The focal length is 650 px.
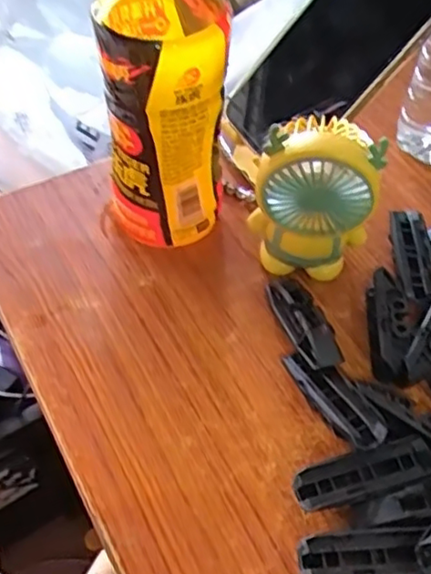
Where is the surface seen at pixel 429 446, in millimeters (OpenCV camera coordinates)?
(109, 81, 327)

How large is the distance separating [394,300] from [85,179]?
0.230 meters

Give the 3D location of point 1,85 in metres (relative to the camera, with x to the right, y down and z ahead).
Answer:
(-0.228, -0.215, 0.688)

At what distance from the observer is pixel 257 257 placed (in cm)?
42.1

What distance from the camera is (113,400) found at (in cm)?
35.6

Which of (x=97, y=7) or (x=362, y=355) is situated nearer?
(x=97, y=7)

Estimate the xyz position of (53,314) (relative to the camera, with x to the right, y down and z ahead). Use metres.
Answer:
(-0.097, 0.017, 0.389)

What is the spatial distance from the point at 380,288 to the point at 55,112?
17.42 inches

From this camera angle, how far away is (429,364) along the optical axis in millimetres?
360

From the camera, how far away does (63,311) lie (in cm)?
39.2

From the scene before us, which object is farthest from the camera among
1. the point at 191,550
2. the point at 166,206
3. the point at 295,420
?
the point at 166,206

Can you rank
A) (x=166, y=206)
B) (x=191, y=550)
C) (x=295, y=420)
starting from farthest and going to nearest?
(x=166, y=206), (x=295, y=420), (x=191, y=550)

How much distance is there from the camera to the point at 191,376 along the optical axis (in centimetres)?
36.6

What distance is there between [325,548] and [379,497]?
0.037 m

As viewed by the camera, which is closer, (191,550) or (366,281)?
(191,550)

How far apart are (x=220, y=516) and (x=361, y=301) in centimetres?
16.1

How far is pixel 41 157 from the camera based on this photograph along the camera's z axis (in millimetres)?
542

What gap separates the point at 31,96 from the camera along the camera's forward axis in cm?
66.6

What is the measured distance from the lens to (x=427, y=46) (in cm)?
43.4

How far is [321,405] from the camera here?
1.100ft

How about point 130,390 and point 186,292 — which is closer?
point 130,390

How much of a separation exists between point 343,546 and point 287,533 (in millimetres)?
32

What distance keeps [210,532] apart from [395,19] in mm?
298
